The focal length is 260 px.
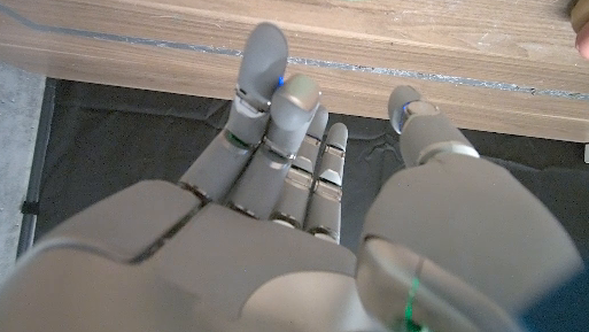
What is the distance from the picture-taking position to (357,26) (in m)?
0.24

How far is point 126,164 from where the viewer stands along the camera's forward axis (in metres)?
0.58

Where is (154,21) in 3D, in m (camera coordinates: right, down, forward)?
(-0.151, -0.145, 0.282)

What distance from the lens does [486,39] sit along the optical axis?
0.779 ft

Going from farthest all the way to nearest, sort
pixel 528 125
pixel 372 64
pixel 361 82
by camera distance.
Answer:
pixel 528 125
pixel 361 82
pixel 372 64

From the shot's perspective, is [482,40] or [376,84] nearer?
[482,40]

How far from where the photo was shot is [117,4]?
10.21 inches

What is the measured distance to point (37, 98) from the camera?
590 mm

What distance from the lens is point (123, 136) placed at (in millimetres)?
585

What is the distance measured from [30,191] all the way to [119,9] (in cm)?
55.3

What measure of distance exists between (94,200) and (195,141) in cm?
25.0

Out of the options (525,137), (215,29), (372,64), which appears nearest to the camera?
(215,29)

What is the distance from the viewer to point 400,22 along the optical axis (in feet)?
0.75

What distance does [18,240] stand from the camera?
1.944 ft

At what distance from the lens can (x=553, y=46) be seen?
23.4 cm

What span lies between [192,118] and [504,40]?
1.805ft

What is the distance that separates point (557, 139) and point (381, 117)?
0.46m

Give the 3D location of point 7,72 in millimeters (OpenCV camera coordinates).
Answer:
(-558, -169, 525)

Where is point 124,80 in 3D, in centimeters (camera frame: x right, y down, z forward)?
(-33.6, -15.7, 52.4)

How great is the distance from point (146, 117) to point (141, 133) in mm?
34

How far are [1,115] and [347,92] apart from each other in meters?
0.67

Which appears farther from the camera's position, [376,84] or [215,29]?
[376,84]

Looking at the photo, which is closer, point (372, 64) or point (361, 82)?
point (372, 64)
